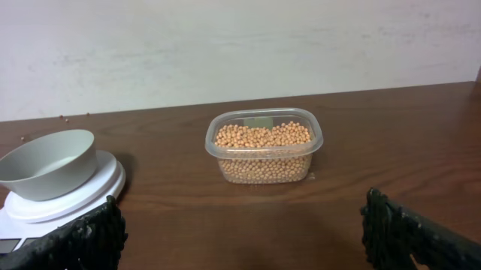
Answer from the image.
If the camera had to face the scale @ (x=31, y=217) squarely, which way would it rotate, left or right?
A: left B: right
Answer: A
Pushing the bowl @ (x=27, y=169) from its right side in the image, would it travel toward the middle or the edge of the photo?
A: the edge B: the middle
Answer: A
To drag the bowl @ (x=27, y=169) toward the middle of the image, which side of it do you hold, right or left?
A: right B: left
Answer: A
